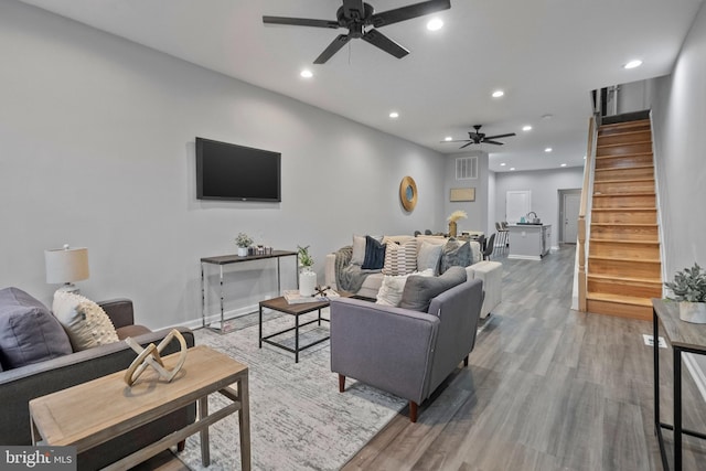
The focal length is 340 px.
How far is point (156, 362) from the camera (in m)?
1.334
